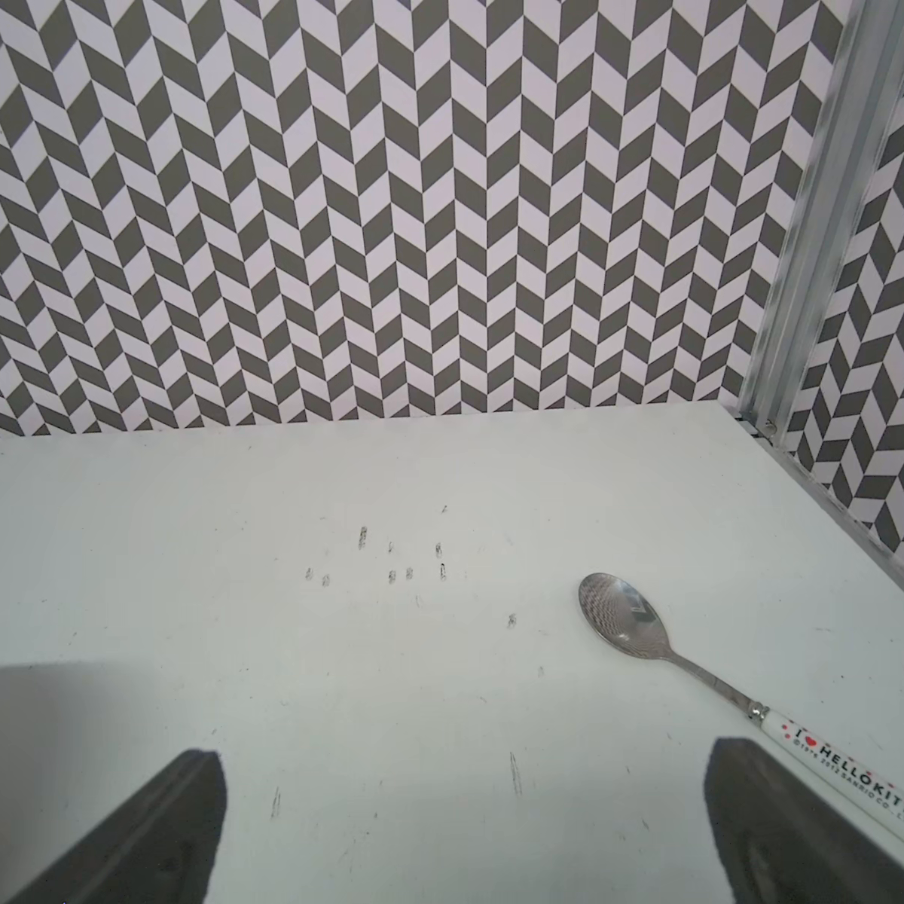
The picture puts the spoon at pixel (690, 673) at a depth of 241 millimetres.
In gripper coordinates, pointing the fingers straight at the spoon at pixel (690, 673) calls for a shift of 127 millimetres right and 103 millimetres down.
